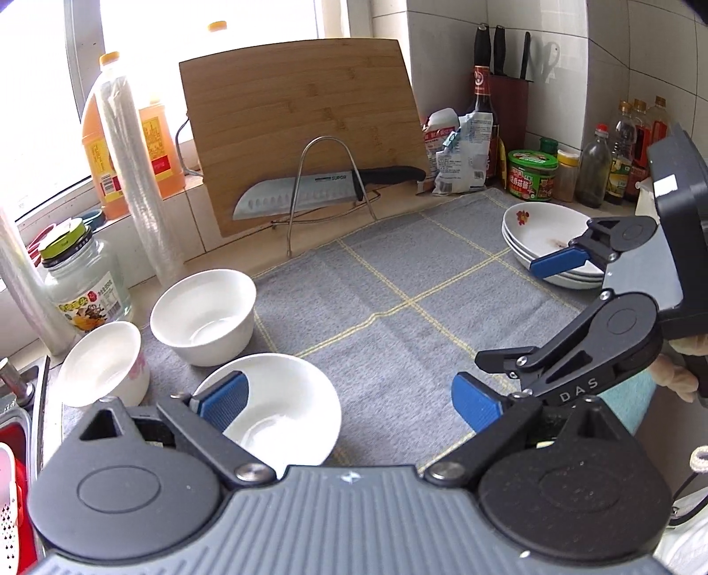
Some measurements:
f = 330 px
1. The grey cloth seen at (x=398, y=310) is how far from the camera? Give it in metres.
Around 0.354 m
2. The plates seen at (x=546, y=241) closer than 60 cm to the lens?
Yes
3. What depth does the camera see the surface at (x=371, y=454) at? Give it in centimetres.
Around 23.1 cm
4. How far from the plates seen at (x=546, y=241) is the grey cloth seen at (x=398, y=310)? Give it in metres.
Around 0.258 m
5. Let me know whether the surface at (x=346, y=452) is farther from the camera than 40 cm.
No
